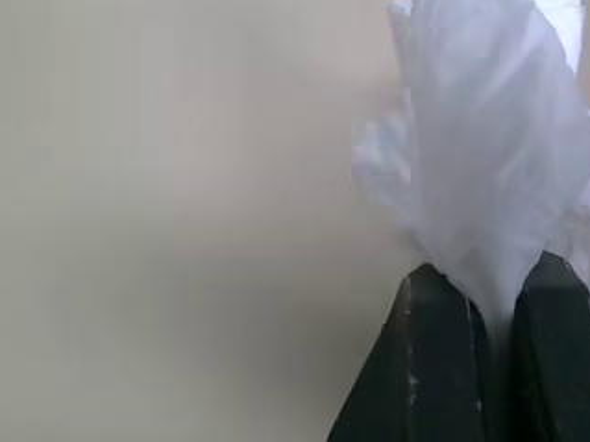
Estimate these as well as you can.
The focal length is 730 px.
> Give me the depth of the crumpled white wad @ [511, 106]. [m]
0.07
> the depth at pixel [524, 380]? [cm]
7
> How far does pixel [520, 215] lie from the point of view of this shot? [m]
0.07
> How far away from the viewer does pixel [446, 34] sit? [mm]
79
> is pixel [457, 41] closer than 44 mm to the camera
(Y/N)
N
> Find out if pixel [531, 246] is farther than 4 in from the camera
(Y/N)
N
